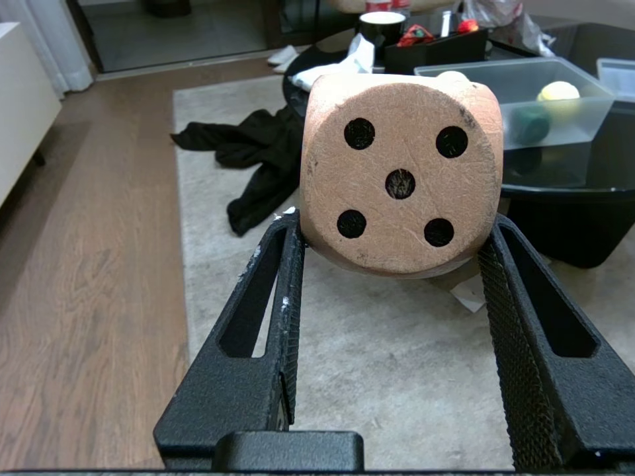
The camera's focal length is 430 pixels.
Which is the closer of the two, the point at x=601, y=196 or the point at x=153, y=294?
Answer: the point at x=601, y=196
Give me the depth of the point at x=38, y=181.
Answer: about 58.4in
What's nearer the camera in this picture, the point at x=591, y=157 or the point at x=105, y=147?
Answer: the point at x=591, y=157
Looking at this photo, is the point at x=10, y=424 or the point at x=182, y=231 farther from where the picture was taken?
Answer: the point at x=182, y=231
